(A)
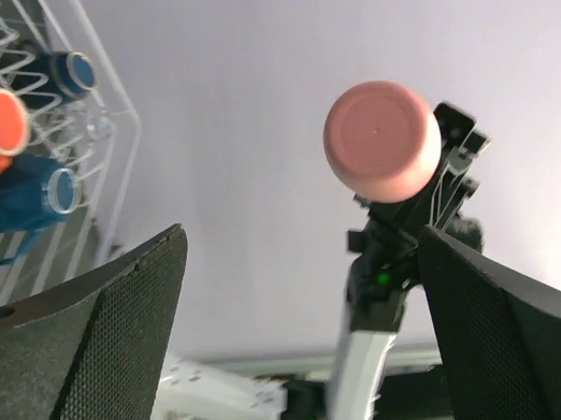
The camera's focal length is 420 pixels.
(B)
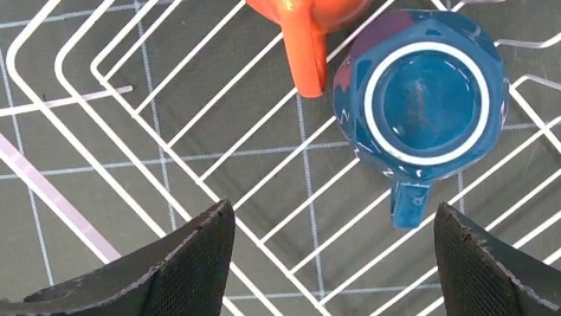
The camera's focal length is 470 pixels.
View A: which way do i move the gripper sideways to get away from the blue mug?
Right
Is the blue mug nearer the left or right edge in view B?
Right
